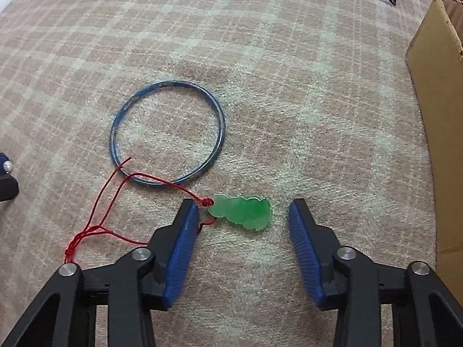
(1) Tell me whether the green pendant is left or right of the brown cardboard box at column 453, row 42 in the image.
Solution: left
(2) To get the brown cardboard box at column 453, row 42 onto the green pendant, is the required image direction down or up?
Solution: down
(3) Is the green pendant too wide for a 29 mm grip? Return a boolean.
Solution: false
